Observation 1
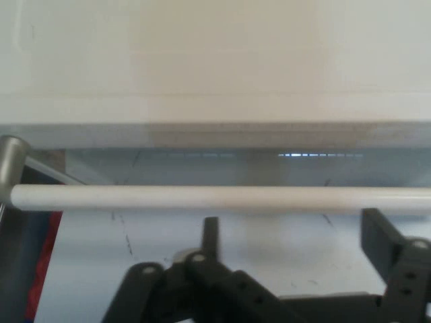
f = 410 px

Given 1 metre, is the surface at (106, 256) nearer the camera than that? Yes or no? Yes
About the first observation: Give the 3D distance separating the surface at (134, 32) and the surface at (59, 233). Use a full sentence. The 3D distance between the surface at (134, 32) and the surface at (59, 233) comes to 0.367 metres.
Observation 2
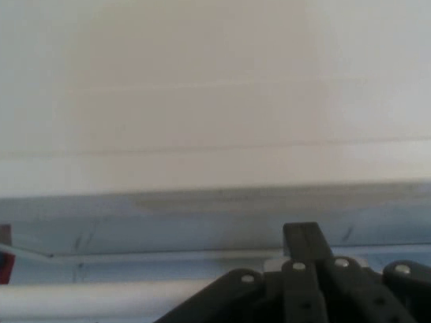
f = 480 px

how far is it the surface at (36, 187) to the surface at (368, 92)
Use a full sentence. A string stretched from the surface at (36, 187) to the surface at (368, 92) would measure 0.168 metres.
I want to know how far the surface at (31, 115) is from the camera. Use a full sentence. The surface at (31, 115) is at a depth of 0.244 metres.
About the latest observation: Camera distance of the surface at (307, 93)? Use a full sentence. The distance between the camera and the surface at (307, 93) comes out to 0.240 metres.
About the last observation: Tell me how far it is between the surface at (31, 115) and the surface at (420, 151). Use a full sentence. A string stretched from the surface at (31, 115) to the surface at (420, 151) would measure 0.191 metres.
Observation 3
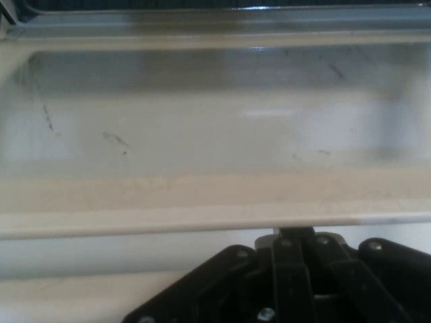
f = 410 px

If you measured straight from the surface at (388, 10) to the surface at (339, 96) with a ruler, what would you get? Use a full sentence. Taking depth into account, the surface at (388, 10) and the surface at (339, 96) are 0.083 metres apart.
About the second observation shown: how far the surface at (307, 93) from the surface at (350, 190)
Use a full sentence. distance from the surface at (307, 93) to the surface at (350, 190) is roughly 0.053 metres
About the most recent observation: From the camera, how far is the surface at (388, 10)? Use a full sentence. The distance between the lens and the surface at (388, 10) is 0.356 metres.
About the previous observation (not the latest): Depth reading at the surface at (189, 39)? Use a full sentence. Along the camera's viewing axis, the surface at (189, 39) is 0.258 metres out.
